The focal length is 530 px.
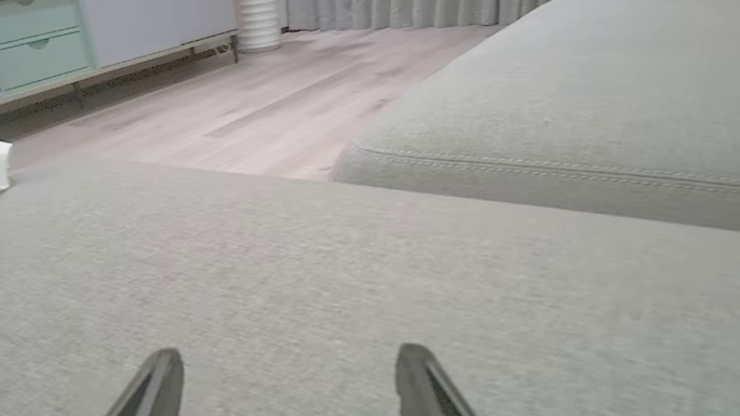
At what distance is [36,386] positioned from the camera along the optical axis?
0.144 metres

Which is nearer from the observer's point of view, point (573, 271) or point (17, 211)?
point (573, 271)

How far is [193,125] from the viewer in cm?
195.4

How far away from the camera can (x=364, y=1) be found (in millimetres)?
3886

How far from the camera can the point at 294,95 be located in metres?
2.256

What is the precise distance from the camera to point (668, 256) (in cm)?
21.7

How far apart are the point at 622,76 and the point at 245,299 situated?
0.457m

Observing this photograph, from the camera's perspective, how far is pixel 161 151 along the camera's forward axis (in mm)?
1677

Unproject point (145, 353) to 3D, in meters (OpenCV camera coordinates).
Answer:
(-0.071, 0.045, 0.157)

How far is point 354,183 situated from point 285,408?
385mm

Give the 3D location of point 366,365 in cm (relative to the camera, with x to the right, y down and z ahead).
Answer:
(0.0, 4.5, 14.9)

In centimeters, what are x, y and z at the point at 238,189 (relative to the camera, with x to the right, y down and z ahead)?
(-7.9, -1.2, 32.3)

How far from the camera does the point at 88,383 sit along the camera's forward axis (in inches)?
5.68

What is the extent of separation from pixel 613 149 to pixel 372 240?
27.1cm

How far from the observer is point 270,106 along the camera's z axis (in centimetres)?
214.3

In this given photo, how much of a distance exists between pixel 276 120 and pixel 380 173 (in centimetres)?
150.1

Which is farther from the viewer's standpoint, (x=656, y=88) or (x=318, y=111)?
(x=318, y=111)

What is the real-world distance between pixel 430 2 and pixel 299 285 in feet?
12.381

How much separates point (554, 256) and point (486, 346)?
7.1 centimetres

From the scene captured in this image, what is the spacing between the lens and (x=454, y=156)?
1.555 ft

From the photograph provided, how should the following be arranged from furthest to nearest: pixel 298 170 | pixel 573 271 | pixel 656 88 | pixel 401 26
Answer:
pixel 401 26 > pixel 298 170 > pixel 656 88 > pixel 573 271

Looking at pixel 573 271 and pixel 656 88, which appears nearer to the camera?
pixel 573 271

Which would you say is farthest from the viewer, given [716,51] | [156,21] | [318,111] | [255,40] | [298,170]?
[255,40]
